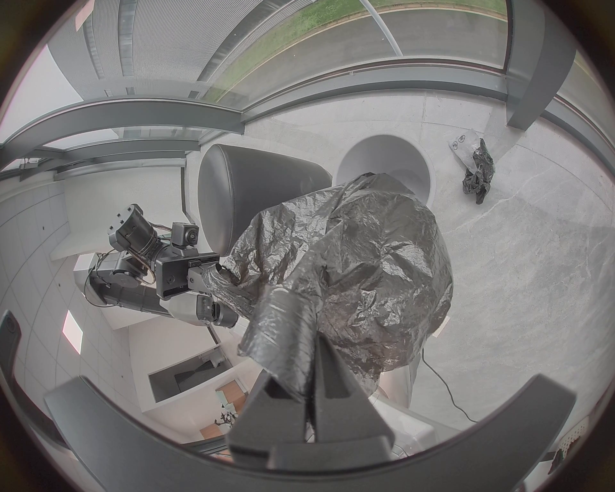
shallower of point x=186, y=273 and point x=364, y=97: point x=186, y=273
direct distance point x=364, y=97–point x=259, y=124 (mm): 730
estimated depth of point x=246, y=103 (mm): 826
lens-to-point x=259, y=124 distance (mm): 915
